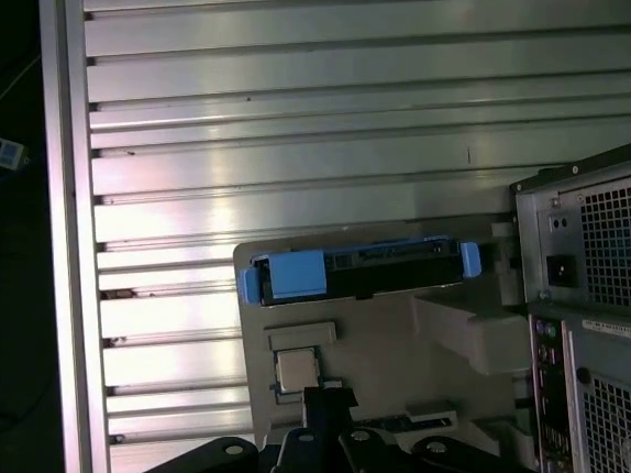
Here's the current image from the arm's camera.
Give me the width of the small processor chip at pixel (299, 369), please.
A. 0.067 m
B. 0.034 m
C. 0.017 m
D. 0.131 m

B

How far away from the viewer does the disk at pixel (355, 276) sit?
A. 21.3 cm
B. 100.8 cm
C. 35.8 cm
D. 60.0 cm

A

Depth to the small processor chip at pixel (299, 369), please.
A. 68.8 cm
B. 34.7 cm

B

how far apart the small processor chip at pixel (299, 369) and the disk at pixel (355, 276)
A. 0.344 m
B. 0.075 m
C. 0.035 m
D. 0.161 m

D

